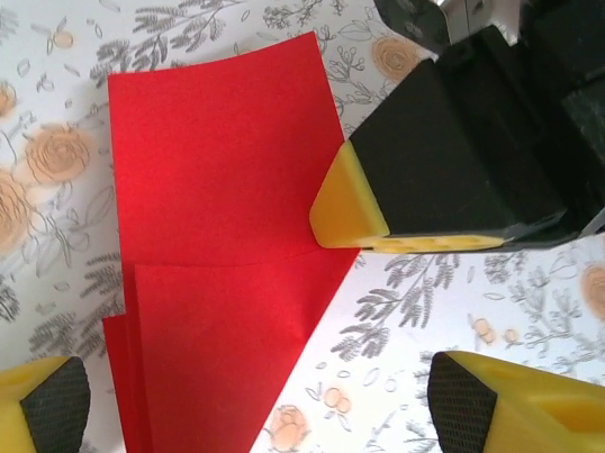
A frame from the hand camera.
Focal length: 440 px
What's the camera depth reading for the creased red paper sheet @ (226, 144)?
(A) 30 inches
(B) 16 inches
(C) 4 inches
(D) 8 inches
D
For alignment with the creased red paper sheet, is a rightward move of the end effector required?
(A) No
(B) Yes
A
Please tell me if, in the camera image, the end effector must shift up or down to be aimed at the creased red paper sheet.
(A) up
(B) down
A
